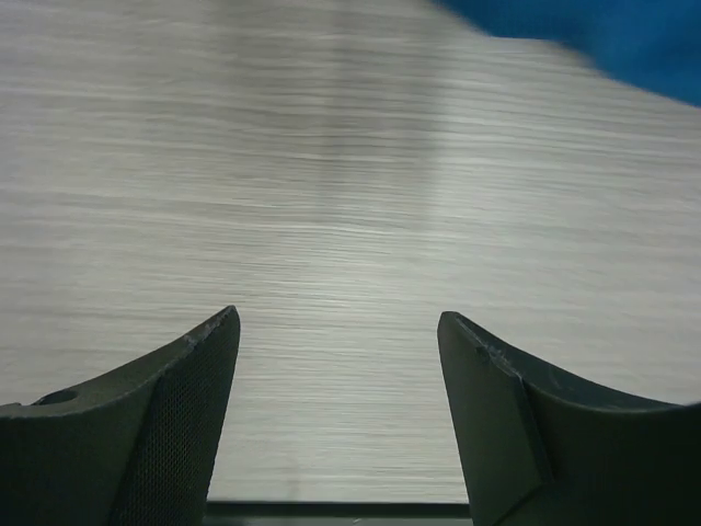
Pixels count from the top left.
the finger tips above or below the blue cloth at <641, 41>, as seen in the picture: Below
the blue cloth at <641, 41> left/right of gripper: Right
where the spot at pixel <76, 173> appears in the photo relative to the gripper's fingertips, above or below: Above
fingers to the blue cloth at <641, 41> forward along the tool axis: 10.7 cm
